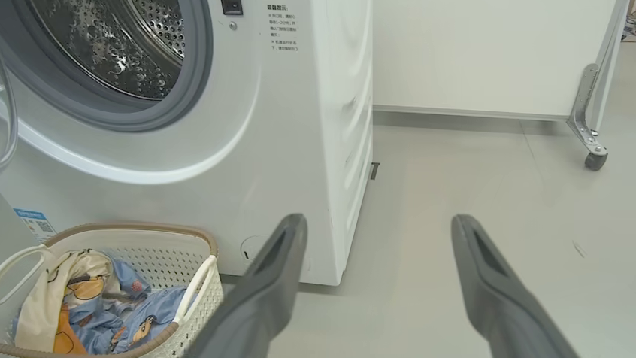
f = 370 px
**The point at (437, 86) farther than the point at (159, 235) by? A rough figure will do. Answer in a sentence.**
How much farther the point at (437, 86) is than the point at (159, 235) from the camera: 41 centimetres.

**The point at (223, 246) farther than the point at (274, 301) by? A rough figure will do. Answer in a sentence.**
How much farther the point at (223, 246) is than the point at (274, 301) from the camera: 52 centimetres.

**The point at (491, 91) farther than the point at (368, 222) by? A rough figure will do. Answer in a sentence.**
How much farther the point at (491, 91) is than the point at (368, 222) from the camera: 20 centimetres.

**Compute the depth of the point at (19, 85) in camera coordinates. A rough figure will do. Answer in a sentence.**
The depth of the point at (19, 85) is 55 centimetres.

**Find the distance between the point at (19, 85) and the point at (368, 222). A rough figure will do. Answer in a sentence.**
Going straight from the point at (19, 85) to the point at (368, 222) covers 60 centimetres.

**How long would a straight line from the point at (274, 301) to the point at (159, 235) be? A rough figure will do. Answer in a sentence.**
Measured in 3D, the distance from the point at (274, 301) to the point at (159, 235) is 57 centimetres.

**So how far is the point at (491, 91) from the point at (437, 86)? A rough figure will do. Answer in a sentence.**
The distance separating the point at (491, 91) and the point at (437, 86) is roughly 15 centimetres.

